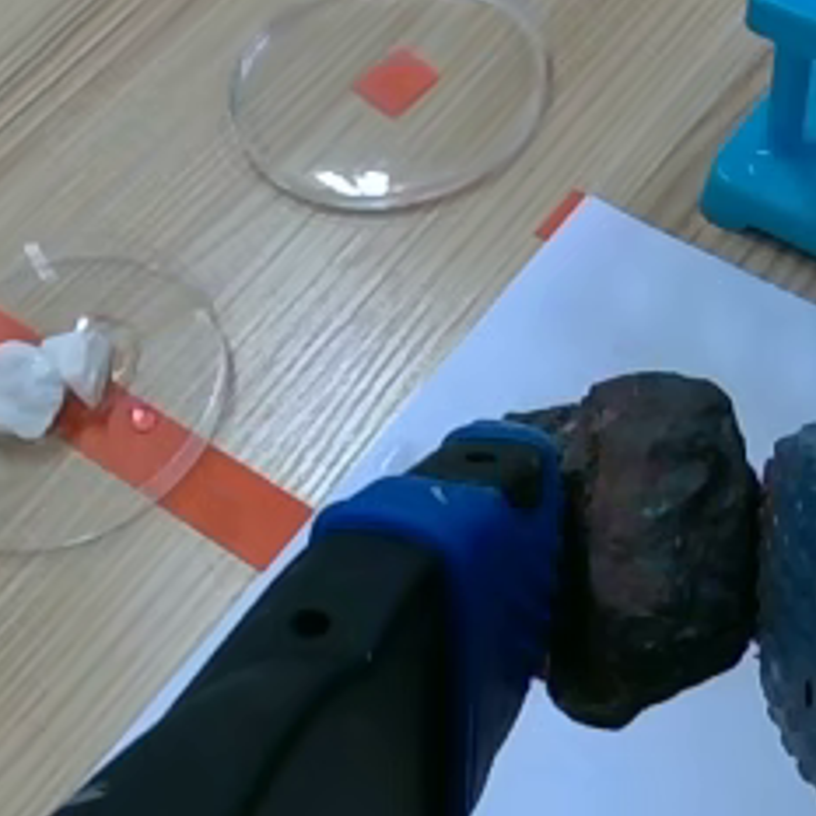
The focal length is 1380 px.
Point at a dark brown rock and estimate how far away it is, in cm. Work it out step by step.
Location: (660, 485)
Edges: (628, 375), (667, 698)
Apparent size = √((667 − 628)² + (698 − 375)²) = 325 px
Physical size ≈ 3.2 cm
Distance = focal length × physical size ÷ apparent size = 1380 × 3.2 ÷ 325 = 13.6 cm
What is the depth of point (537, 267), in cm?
36.1
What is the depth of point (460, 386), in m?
0.344
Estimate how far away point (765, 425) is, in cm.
32.9
